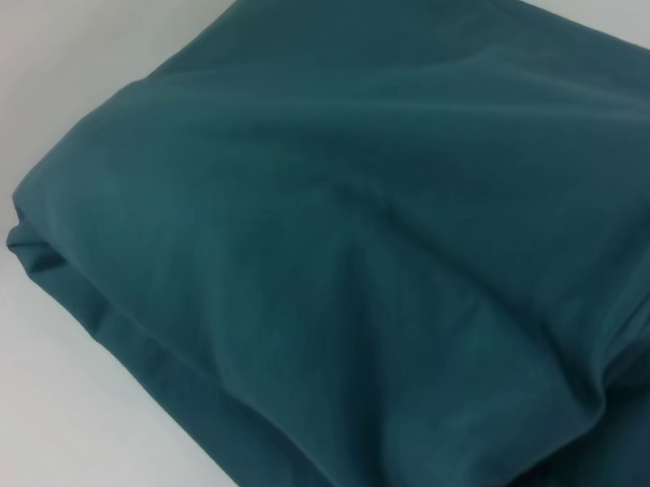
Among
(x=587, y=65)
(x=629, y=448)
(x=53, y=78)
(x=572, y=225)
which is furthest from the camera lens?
(x=53, y=78)

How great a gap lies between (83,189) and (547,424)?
21.0cm

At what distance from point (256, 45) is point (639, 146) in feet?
0.655

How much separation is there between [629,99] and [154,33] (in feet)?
0.859

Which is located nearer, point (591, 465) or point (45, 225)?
point (591, 465)

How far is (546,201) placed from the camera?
265mm

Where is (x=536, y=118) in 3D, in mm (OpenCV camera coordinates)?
(91, -54, 283)

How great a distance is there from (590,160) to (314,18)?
6.58 inches

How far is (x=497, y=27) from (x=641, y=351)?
0.560ft

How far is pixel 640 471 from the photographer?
0.701ft

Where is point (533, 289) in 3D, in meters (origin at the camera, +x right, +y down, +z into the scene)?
(0.079, 0.017, 0.248)

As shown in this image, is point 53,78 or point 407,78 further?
point 53,78

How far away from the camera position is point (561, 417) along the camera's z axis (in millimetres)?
224

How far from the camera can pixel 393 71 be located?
32.1cm

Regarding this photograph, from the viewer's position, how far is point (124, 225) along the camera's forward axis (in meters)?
0.274

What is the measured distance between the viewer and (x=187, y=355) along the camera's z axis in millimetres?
262

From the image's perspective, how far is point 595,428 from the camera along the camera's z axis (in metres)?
0.224

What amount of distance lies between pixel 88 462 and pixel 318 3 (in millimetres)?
257

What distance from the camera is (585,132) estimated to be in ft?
0.899

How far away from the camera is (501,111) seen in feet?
0.947

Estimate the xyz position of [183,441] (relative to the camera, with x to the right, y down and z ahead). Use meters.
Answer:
(-0.059, 0.082, 0.271)

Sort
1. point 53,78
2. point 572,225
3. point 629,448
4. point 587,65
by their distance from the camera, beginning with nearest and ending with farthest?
point 629,448 → point 572,225 → point 587,65 → point 53,78
